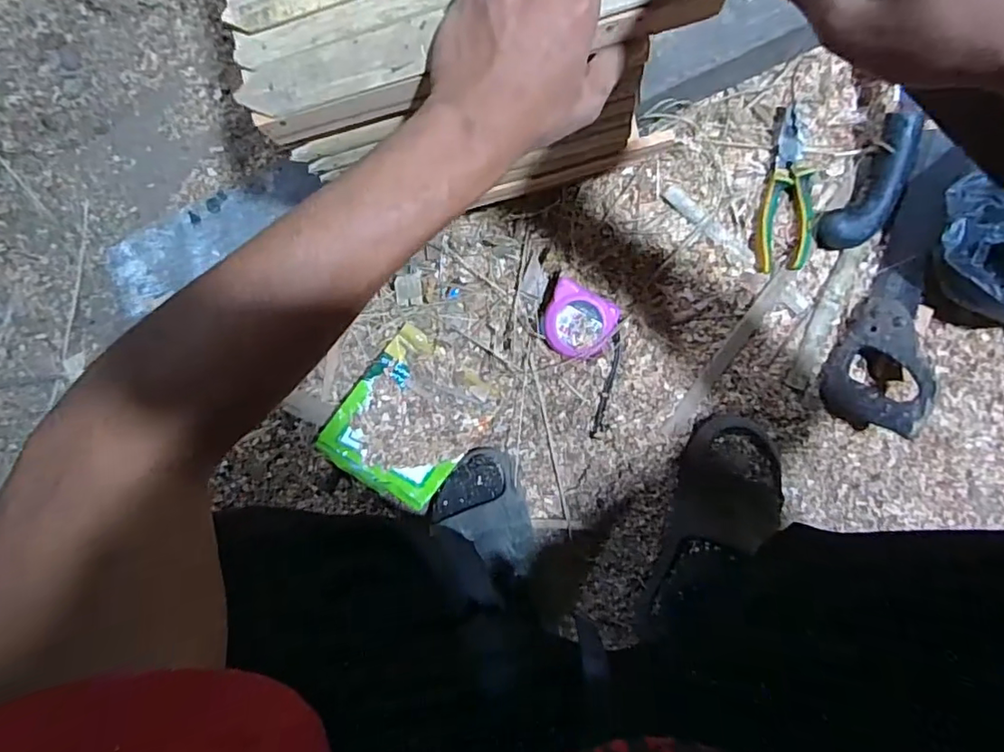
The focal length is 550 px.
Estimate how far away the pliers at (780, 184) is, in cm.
59.2
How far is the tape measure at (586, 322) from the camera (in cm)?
61.4
